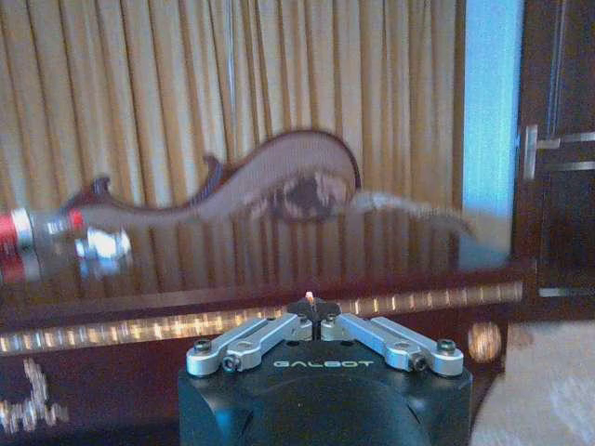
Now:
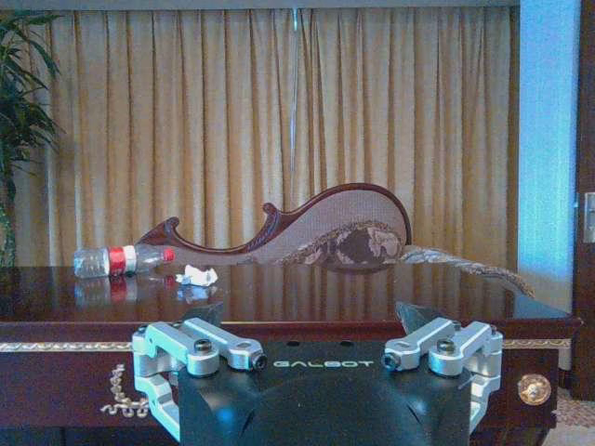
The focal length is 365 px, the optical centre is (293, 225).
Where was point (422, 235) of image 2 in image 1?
[371, 179]
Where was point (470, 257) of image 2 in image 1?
[418, 199]
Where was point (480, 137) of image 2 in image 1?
[427, 77]
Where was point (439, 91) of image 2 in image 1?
[385, 26]
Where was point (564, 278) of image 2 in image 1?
[504, 215]
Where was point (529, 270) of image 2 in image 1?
[473, 206]
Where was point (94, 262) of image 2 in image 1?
out of view
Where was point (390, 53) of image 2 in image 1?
out of view
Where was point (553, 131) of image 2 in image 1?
[498, 67]
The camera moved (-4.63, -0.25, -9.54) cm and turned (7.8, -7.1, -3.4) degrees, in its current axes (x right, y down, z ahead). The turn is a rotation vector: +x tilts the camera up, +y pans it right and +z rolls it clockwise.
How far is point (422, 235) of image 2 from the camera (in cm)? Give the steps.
In image 1: (371, 179)
Lens distortion: small
Corrected for the turn = (371, 179) rotated by (-7.8, 7.1, 3.4) degrees = (420, 234)
Disparity in x = 420 − 422 = -2 px, too small to triangulate
Depth by eye ≈ 267.6 cm
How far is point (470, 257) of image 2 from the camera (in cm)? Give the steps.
In image 1: (418, 199)
Lens distortion: small
Corrected for the turn = (418, 199) rotated by (-7.8, 7.1, 3.4) degrees = (471, 258)
Disparity in x = 471 − 470 = 1 px, too small to triangulate
Depth by eye ≈ 266.0 cm
